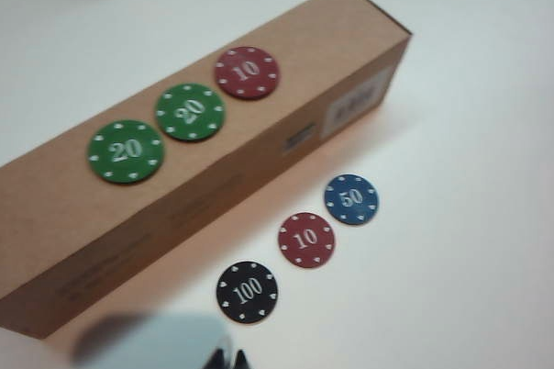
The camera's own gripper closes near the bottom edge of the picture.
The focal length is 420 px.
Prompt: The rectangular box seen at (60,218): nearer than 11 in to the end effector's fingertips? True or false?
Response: True

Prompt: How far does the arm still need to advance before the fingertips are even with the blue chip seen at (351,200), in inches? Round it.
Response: 8 in

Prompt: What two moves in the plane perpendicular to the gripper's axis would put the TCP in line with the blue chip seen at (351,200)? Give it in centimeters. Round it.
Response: Right by 7 cm; down by 6 cm

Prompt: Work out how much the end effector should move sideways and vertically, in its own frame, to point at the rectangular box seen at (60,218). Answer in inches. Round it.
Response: Left by 4 in; down by 1 in

